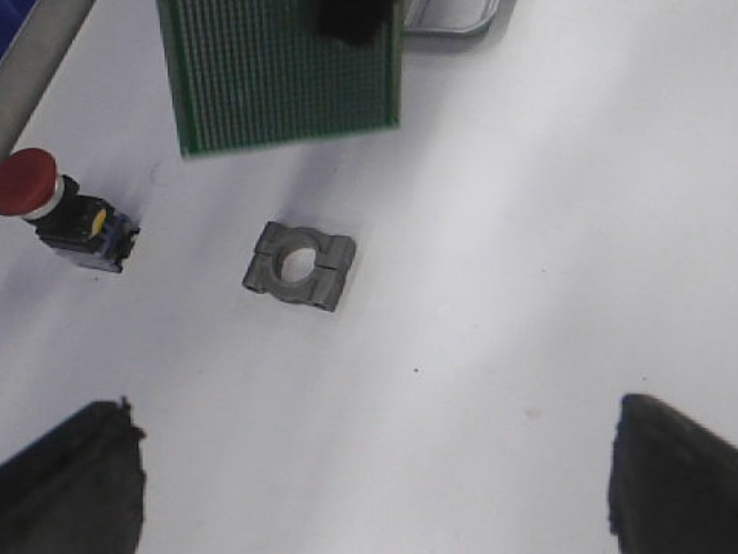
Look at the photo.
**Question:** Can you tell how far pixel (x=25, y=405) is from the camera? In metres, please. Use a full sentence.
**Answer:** Pixel (x=25, y=405) has a depth from the camera of 0.389 metres.

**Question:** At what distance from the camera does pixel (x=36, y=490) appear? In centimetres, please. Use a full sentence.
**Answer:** Pixel (x=36, y=490) is at a depth of 8.6 centimetres.

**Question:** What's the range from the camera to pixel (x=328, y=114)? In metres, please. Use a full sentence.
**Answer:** The depth of pixel (x=328, y=114) is 0.254 metres.

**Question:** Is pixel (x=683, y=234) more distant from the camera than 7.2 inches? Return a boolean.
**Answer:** True

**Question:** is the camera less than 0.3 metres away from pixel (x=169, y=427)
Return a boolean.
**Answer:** False

